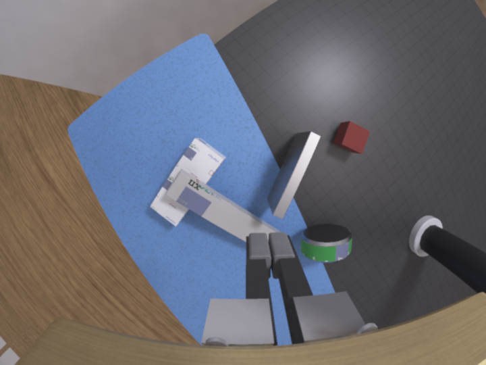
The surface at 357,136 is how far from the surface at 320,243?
around 18 centimetres
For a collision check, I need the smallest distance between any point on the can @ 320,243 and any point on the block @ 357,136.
around 12 centimetres
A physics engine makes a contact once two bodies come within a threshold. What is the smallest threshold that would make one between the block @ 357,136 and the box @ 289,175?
around 5 centimetres
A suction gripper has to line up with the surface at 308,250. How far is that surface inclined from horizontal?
around 61 degrees
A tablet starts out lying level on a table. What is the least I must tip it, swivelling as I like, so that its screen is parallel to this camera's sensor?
around 10 degrees
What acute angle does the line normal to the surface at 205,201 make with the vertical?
around 14 degrees
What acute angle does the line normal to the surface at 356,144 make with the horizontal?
around 90 degrees
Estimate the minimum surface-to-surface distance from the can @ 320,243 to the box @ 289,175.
around 6 centimetres
